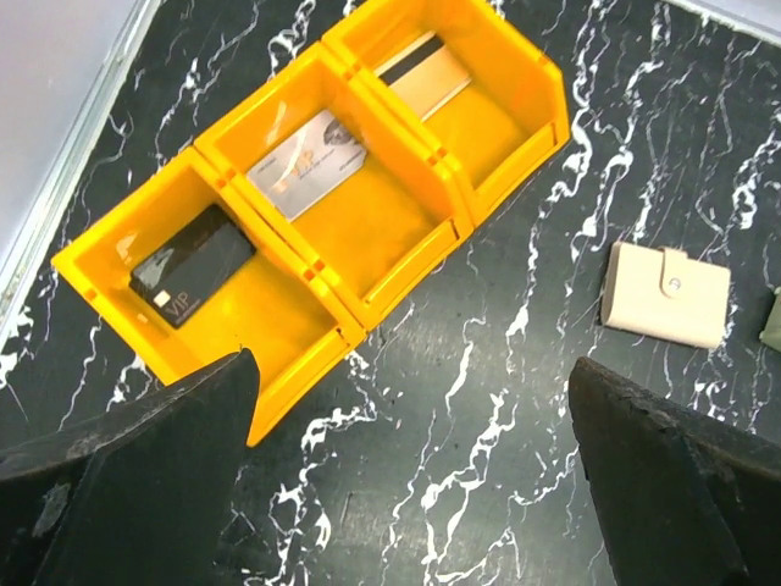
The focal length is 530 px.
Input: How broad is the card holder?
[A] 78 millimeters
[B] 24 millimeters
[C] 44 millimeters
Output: [A]
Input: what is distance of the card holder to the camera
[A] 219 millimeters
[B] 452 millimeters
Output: [B]
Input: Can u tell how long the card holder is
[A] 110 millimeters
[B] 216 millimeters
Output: [A]
